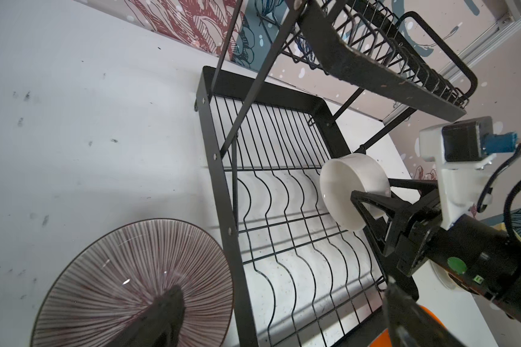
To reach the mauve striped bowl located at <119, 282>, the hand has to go left.
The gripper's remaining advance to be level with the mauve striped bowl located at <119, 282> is 2 in.
